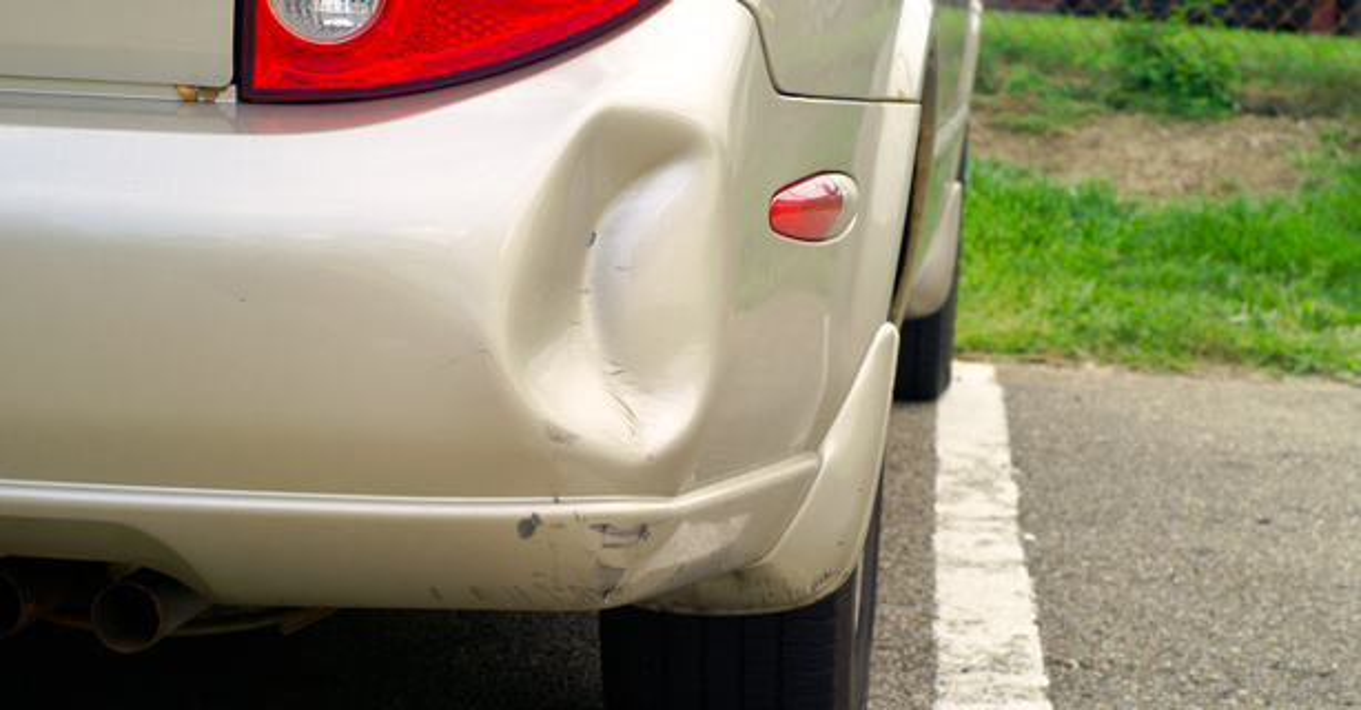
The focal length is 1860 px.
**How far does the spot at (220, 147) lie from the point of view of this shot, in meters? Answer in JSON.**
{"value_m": 1.302}

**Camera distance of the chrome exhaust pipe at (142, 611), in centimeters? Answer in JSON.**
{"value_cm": 147.8}

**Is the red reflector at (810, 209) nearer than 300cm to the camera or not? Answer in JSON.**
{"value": true}

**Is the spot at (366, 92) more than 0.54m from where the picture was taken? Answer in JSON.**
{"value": true}

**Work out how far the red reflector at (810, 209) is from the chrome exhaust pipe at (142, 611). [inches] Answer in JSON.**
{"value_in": 24.2}

